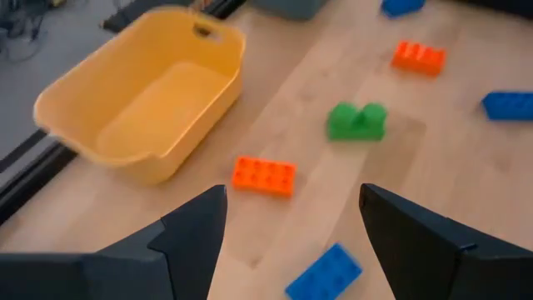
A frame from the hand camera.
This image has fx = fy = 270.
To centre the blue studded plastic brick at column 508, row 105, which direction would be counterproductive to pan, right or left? left
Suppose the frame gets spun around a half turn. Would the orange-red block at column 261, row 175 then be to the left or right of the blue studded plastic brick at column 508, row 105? right
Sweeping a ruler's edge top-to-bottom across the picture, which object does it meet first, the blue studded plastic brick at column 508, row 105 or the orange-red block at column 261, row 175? the blue studded plastic brick
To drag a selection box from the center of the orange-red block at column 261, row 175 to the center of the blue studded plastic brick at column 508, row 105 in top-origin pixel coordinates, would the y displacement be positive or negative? negative
